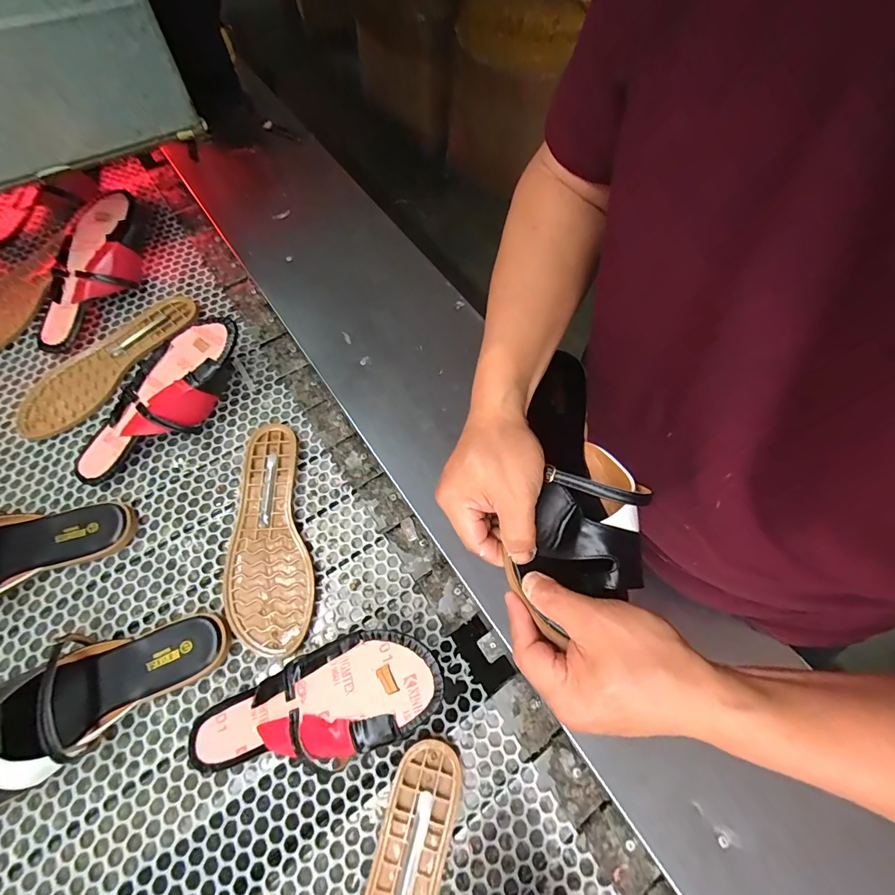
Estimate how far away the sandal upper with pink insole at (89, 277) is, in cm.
58.3
